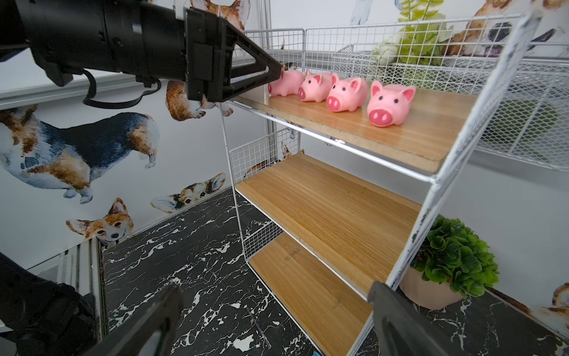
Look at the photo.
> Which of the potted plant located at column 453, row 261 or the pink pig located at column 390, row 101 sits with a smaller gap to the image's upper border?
The pink pig.
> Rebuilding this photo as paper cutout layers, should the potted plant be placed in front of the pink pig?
No.
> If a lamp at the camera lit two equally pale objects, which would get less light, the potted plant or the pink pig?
The potted plant.
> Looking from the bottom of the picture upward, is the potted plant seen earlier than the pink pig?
Yes.
